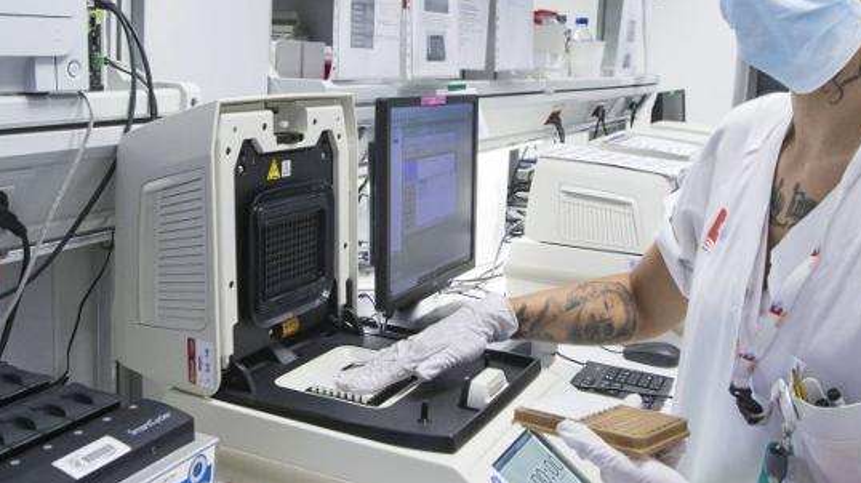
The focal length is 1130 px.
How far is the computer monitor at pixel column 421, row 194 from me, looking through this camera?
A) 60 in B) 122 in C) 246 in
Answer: A
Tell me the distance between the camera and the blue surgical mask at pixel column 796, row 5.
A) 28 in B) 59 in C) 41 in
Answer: C
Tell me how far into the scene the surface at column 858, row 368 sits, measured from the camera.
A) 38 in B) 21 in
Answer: A
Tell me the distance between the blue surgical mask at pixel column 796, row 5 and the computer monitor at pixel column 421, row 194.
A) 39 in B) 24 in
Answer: B
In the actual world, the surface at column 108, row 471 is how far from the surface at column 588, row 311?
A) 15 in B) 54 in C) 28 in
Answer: C
